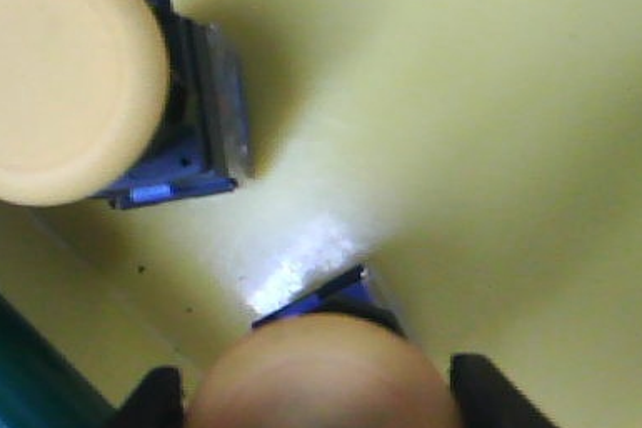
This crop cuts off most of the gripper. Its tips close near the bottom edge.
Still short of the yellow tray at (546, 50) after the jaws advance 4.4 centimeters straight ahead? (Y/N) Y.
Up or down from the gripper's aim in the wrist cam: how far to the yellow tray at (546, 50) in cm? 3.8 centimeters up.
